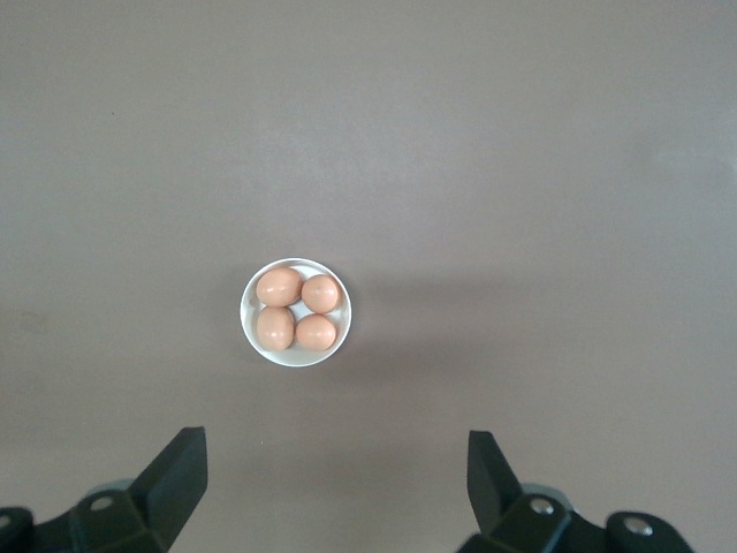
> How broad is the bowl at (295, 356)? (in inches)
4.7 inches
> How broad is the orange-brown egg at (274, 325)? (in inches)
1.5 inches
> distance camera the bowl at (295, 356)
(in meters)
0.494 meters
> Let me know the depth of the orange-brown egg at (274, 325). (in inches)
18.8 inches
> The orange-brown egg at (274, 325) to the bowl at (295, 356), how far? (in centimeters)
4.4 centimeters
